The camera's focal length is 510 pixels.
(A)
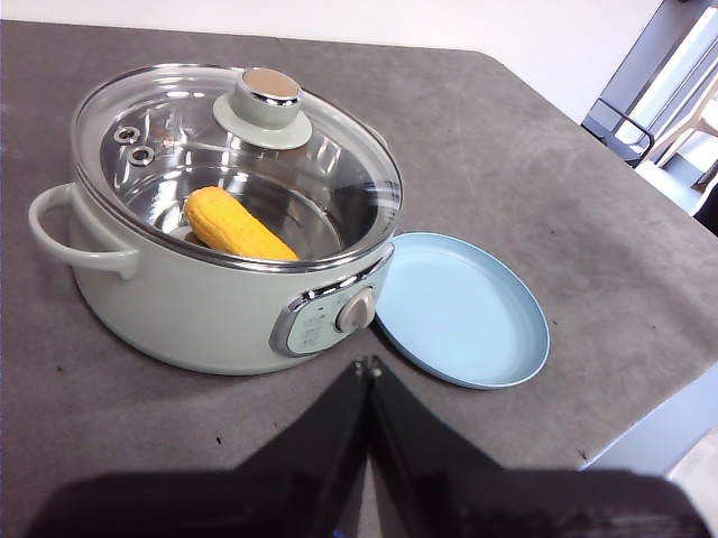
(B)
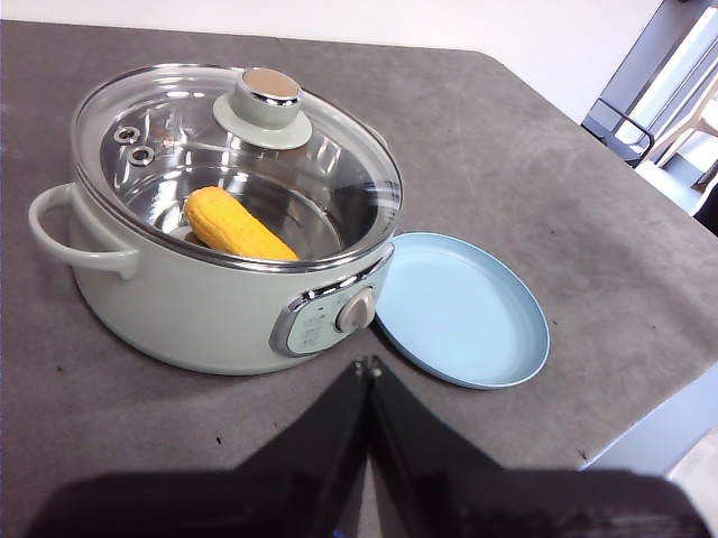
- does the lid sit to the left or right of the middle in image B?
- left
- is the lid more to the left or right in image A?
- left
